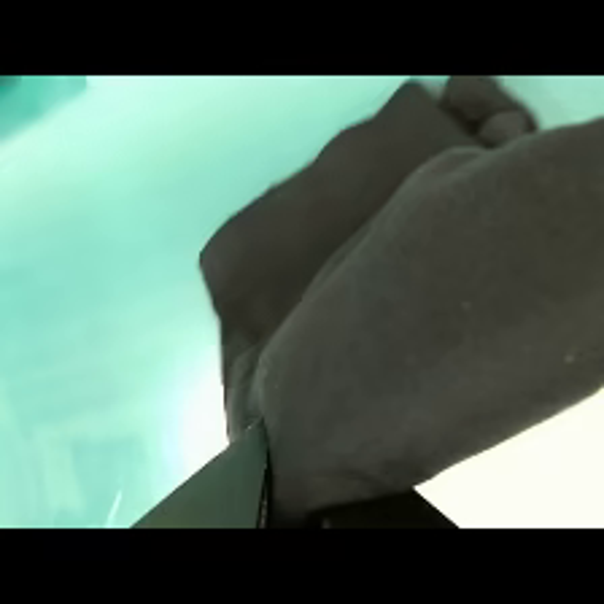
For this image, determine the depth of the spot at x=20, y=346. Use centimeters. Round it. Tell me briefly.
Approximately 48 centimetres.
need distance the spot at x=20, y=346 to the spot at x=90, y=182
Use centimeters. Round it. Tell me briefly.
approx 14 centimetres
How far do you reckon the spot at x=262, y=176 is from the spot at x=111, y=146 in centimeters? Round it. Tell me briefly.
Around 12 centimetres, point to point.
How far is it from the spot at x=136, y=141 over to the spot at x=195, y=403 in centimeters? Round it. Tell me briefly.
Somewhere around 19 centimetres.
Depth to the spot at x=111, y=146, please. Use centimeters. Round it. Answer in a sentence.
The camera is 45 centimetres from the spot at x=111, y=146.
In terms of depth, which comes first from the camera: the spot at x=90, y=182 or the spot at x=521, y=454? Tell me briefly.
The spot at x=521, y=454, by the look of it.
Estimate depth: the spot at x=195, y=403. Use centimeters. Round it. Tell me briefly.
Somewhere near 43 centimetres.
